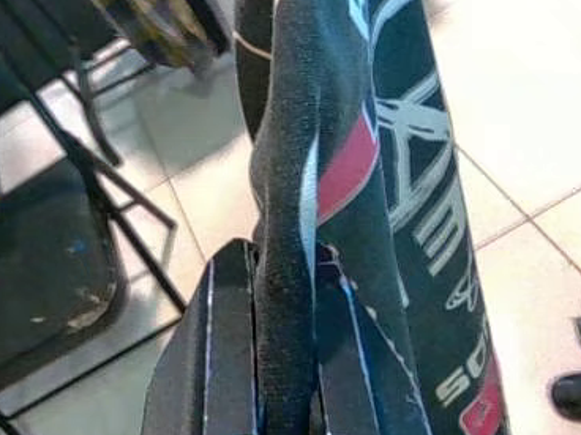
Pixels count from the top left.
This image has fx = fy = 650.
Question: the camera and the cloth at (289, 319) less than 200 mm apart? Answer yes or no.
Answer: Yes.

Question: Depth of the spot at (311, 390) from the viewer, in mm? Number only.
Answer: 73

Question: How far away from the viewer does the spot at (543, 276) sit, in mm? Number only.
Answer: 1101

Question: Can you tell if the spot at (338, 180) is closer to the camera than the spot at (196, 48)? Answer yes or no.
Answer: Yes.

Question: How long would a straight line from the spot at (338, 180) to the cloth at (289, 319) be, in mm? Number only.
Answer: 40

